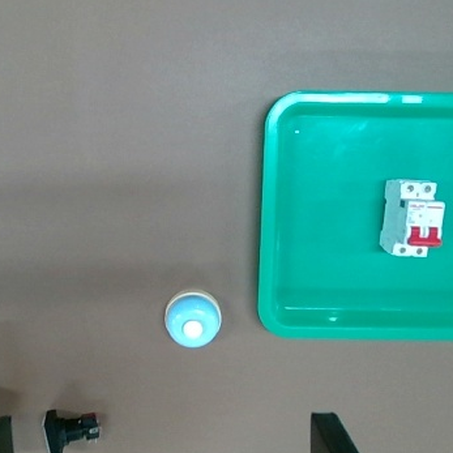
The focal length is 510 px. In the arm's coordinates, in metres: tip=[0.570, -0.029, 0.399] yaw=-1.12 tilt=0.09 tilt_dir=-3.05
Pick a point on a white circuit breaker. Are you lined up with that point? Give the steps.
White circuit breaker: pixel (414, 214)
Spot straight below the gripper: (192, 221)
Error right in the image ≈ 0.218 m
Error up in the image ≈ 0.016 m
Image right, in the arm's axes = (cos(yaw), sin(yaw)) = (cos(-1.12), sin(-1.12)) = (0.436, -0.900)
Image up, in the arm's axes = (-sin(yaw), cos(yaw)) = (0.900, 0.436)
Move = error right × image right + error up × image up = 0.218 × (0.436, -0.900) + 0.016 × (0.900, 0.436) = (0.109, -0.189) m
New position = tip + move = (0.570, -0.029) + (0.109, -0.189) = (0.679, -0.218) m
Length of the move = √(0.109² + (-0.189)²) = 0.218 m
Lined up (within 0.02 m)? 0.218 ≥ 0.02, so no
